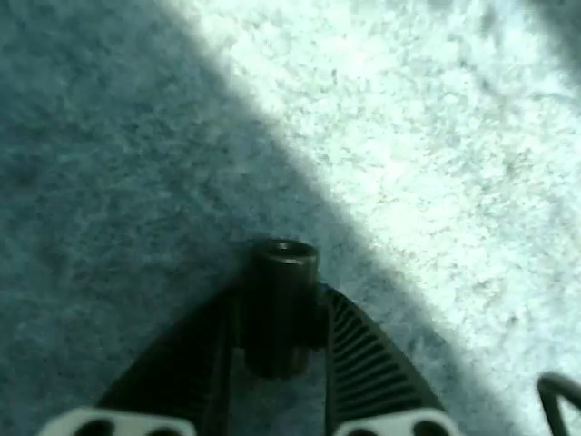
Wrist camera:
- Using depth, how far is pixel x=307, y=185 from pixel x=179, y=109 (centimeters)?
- 4.0 cm
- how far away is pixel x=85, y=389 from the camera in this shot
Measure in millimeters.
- 142 mm or so.
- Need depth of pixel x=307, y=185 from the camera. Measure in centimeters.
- 11.6 cm.
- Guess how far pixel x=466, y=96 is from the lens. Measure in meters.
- Roughly 0.108 m from the viewpoint.
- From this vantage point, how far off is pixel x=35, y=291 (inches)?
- I'd say 5.0 in.
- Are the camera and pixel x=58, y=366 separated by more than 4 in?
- yes
